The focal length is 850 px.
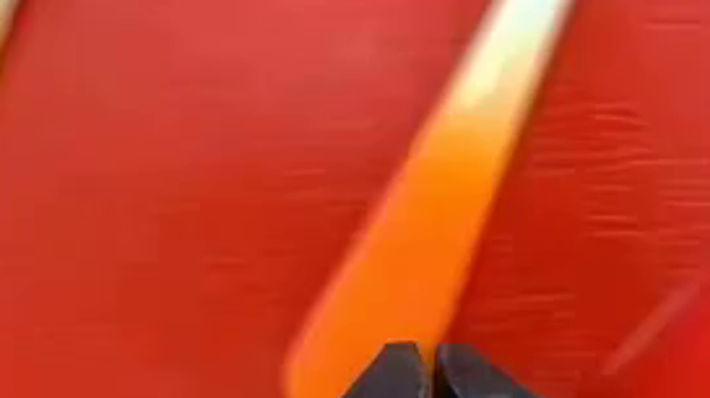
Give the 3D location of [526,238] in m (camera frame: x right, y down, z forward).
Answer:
(0.022, 0.005, 0.108)

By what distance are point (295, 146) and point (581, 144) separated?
0.121 ft

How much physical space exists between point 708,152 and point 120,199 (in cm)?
7.8

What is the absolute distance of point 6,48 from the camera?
12.1 centimetres

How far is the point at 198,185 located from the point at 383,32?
3.3 cm

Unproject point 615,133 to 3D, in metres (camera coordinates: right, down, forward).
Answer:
(0.032, -0.008, 0.105)

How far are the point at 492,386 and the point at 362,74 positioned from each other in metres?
0.04

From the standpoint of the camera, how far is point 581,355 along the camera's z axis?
0.355 ft

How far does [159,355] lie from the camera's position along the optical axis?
12.2 centimetres

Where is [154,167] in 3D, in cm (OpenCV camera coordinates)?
(-2.8, -0.4, 11.9)

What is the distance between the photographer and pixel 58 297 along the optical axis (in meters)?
0.12

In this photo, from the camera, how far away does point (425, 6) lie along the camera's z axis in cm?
10.8

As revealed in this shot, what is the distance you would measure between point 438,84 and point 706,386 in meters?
0.05

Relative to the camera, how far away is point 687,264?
10.4 cm

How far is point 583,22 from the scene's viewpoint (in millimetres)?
104

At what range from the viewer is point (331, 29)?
111mm

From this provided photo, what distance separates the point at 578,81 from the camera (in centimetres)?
10.5
